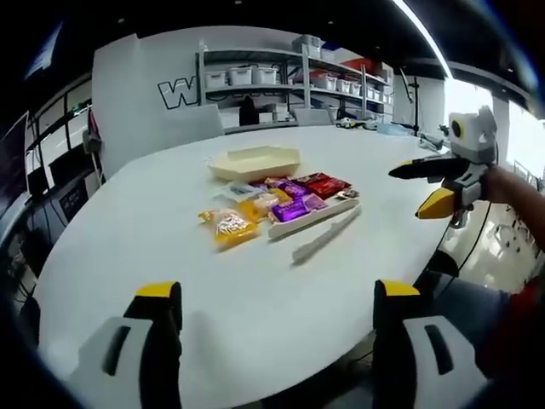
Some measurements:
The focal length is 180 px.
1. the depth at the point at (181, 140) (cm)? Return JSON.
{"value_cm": 108.3}
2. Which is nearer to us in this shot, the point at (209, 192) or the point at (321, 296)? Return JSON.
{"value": "point at (321, 296)"}
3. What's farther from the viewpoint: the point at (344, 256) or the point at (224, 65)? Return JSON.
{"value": "point at (224, 65)"}
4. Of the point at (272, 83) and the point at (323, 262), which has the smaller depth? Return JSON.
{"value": "point at (323, 262)"}
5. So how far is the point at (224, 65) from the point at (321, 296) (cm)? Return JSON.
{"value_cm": 298.7}
